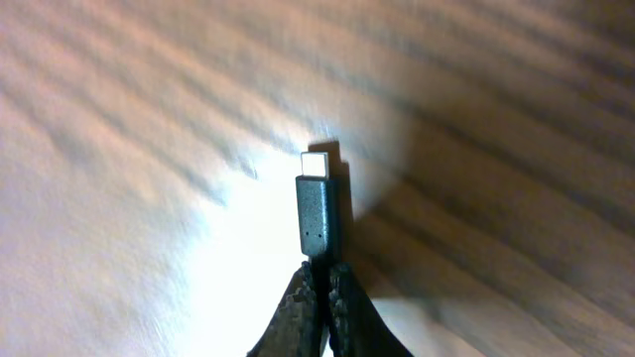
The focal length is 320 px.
In this picture, how far from the camera is pixel (449,285) in cm? No need to be exact.
Maybe 9 centimetres.

Depth reading at pixel (370,175) in cm? No need to be exact.
Approximately 9 centimetres.

Going by depth from the camera, is pixel (214,289) the nearer one relative to pixel (581,270)?
no

Depth estimate for pixel (539,45), please. In cm, please. No need to be exact.
It's about 7 centimetres away.

Seen from the camera, which is farther off, pixel (366,86) or pixel (59,208)?
pixel (59,208)

